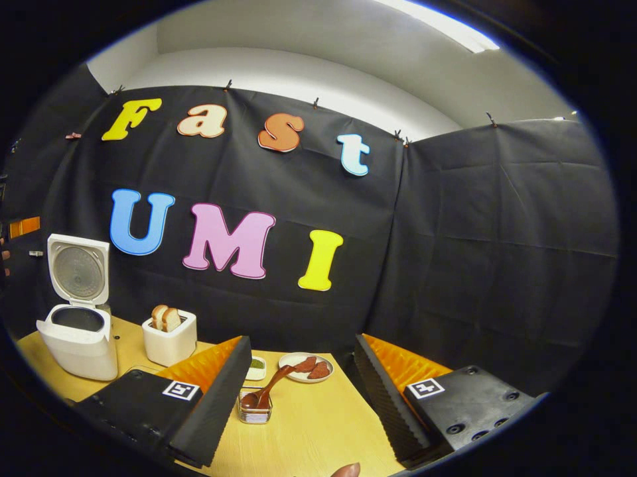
The spot at pixel 391,192 is how far from the camera?
=> around 108.8 centimetres
The spot at pixel 375,293 is how far from the camera?
=> around 100.9 centimetres
The spot at pixel 212,230 is how far from the camera?
=> around 78.8 centimetres
The spot at pixel 337,240 is how far from the camera?
=> around 95.8 centimetres
The spot at pixel 326,120 is how far from the camera?
=> around 101.1 centimetres
